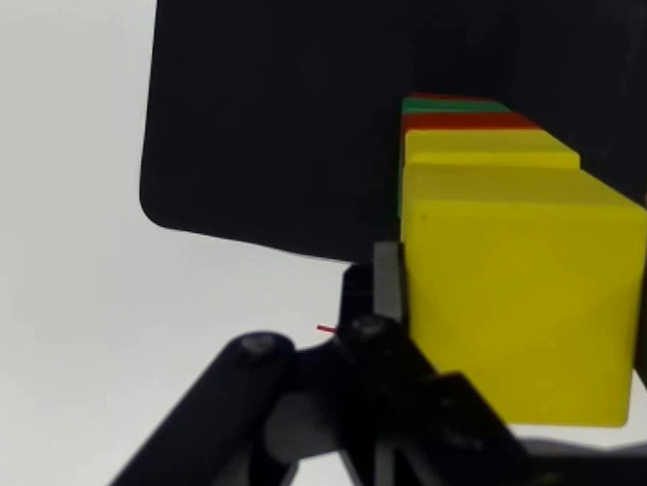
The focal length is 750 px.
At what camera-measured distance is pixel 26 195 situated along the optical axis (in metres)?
0.453

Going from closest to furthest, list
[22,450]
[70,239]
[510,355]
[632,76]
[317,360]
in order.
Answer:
1. [317,360]
2. [510,355]
3. [632,76]
4. [70,239]
5. [22,450]

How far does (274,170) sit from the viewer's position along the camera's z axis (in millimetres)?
429

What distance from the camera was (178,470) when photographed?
0.320ft

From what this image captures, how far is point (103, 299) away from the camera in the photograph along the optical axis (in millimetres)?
467

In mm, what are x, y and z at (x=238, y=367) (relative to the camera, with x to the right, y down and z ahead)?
(-13, 20, 121)

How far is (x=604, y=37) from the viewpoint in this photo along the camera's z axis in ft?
1.277

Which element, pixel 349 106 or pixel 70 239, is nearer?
pixel 349 106

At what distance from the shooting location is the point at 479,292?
15.8cm

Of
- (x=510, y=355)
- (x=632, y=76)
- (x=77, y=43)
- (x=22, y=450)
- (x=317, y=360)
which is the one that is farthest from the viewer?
(x=22, y=450)

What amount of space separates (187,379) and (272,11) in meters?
0.228

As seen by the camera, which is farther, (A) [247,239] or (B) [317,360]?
(A) [247,239]

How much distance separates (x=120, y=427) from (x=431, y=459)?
43.4cm

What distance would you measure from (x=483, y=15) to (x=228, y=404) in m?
0.332

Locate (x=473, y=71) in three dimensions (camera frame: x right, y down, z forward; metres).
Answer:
(0.083, -0.095, 0.401)

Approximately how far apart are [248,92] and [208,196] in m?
0.066

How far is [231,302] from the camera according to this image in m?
0.459

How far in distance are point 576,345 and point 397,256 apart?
0.141 feet

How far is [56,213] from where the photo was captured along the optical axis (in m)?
0.454

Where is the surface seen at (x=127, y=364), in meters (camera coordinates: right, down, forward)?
(-0.120, 0.074, 0.477)

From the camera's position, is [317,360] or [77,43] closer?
[317,360]

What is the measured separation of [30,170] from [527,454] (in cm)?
41.4

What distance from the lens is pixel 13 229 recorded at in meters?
0.460
